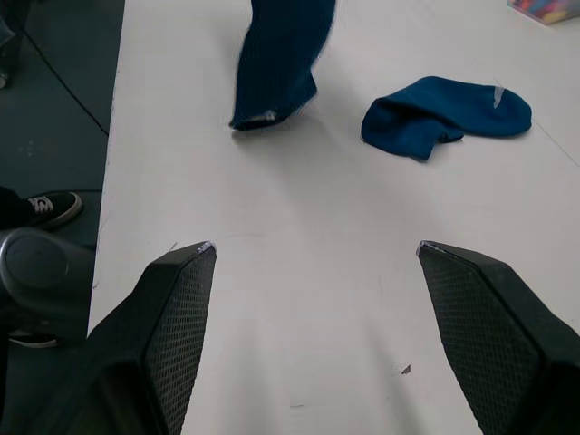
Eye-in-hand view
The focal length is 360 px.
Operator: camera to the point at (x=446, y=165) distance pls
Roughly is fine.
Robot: 0.29 metres
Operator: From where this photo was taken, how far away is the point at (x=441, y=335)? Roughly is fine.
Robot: 0.09 metres
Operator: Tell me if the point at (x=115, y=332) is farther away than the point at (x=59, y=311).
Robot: no
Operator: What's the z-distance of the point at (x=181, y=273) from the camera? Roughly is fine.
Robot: 0.07 metres
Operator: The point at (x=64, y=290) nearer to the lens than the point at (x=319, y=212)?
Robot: no
